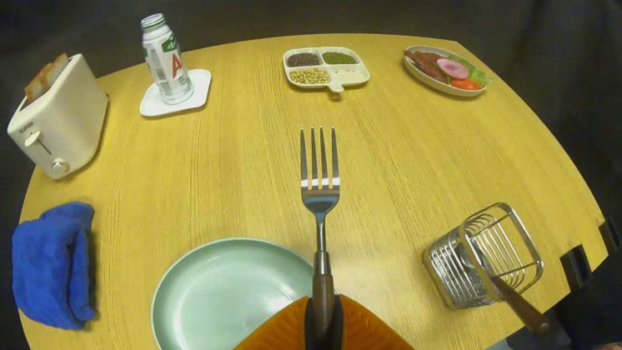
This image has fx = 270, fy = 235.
| lens-to-table near (221, 158) distance | 35.8 centimeters |
| lens-to-spot at pixel (223, 105) distance | 43.3 centimeters |
| lens-to-spot at pixel (391, 341) distance | 8.4 centimeters |
| lens-to-spot at pixel (334, 230) distance | 29.9 centimeters |
| lens-to-spot at pixel (152, 306) distance | 20.3 centimeters |
| lens-to-spot at pixel (288, 198) distance | 32.3 centimeters |
| the spot at pixel (525, 204) camera distance | 33.0 centimeters |
